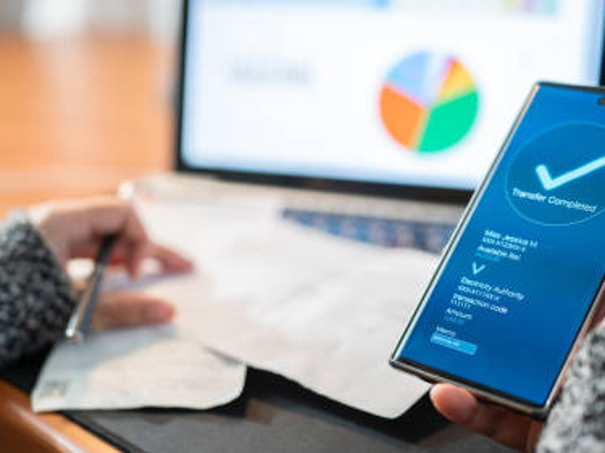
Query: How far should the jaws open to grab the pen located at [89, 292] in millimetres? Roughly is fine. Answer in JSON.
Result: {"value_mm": 9}
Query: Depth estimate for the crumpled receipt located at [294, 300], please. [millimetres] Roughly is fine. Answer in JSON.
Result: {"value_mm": 774}
